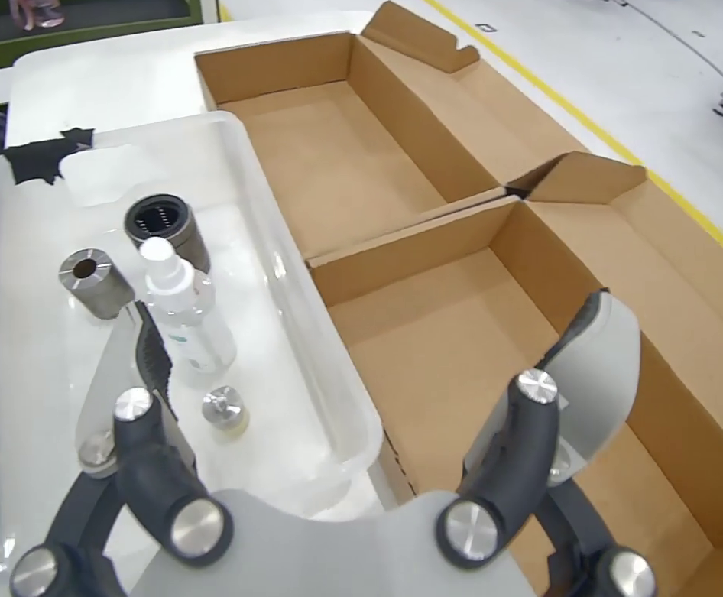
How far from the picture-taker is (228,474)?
0.854ft

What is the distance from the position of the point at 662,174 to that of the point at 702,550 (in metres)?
1.946

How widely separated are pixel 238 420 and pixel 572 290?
11.53 inches

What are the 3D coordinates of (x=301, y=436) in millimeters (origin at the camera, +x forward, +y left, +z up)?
(279, 47, -105)

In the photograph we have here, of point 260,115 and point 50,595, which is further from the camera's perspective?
point 260,115

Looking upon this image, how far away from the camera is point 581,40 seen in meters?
2.403

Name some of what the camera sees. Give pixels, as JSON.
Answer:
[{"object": "black bearing", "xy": [164, 231]}]

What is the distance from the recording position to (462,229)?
1.091ft

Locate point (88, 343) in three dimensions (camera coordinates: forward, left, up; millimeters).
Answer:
(289, 226, -38)

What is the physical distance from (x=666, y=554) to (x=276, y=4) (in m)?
2.619

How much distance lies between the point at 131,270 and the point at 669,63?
3.737 meters

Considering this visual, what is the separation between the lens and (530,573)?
24.9 cm

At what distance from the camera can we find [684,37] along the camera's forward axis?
2.964 meters

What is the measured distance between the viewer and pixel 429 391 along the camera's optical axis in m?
0.304

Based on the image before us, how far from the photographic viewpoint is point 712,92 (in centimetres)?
235.9

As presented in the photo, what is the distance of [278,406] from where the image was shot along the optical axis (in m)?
0.288

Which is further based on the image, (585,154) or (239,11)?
(239,11)

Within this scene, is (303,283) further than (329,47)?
No
